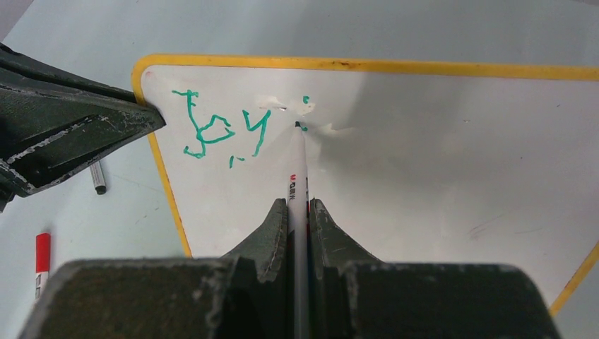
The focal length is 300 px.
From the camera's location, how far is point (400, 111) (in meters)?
0.167

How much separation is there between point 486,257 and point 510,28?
286mm

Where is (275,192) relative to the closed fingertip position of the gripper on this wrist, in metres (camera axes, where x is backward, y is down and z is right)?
(-0.063, -0.002, -0.018)

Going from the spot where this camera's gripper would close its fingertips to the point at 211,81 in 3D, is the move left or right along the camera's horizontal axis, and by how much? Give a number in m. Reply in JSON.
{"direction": "left", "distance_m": 0.053}

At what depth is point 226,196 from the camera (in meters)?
0.224

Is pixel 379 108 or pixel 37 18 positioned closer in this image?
pixel 379 108

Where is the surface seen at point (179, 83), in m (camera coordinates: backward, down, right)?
(-0.183, -0.053, -0.074)

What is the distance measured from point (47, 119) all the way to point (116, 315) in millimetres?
188

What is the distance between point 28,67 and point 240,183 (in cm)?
13.6

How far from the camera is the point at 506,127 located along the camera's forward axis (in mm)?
161

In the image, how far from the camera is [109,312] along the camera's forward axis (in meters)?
0.031

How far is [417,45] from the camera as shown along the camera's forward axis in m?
0.355

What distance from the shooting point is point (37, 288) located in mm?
322

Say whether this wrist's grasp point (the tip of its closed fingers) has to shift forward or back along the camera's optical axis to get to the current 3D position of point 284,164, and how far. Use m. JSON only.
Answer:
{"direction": "forward", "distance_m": 0.050}

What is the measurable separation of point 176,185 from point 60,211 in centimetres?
22.9

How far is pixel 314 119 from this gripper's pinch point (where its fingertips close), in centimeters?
5.6

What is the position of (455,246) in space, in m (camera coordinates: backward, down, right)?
(-0.208, 0.052, 0.106)

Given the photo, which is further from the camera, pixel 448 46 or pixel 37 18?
pixel 37 18

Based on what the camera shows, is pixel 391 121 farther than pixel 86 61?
No

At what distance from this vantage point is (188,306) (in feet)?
0.103

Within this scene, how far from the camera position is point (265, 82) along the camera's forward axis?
0.565ft

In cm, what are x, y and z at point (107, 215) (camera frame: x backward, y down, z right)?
(-34.4, 5.0, -22.3)

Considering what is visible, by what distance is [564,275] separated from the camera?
0.204 meters

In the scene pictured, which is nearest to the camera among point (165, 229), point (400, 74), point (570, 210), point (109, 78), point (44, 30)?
point (400, 74)

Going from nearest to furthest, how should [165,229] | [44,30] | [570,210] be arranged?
[570,210] < [165,229] < [44,30]

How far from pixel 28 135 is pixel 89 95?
0.039m

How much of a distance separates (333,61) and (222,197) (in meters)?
0.127
